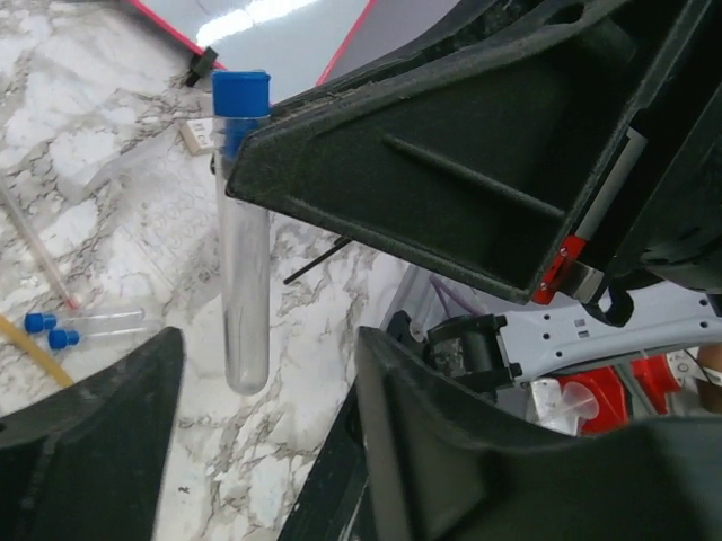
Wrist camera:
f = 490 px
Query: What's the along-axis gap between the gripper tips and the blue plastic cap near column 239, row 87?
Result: 0.017 m
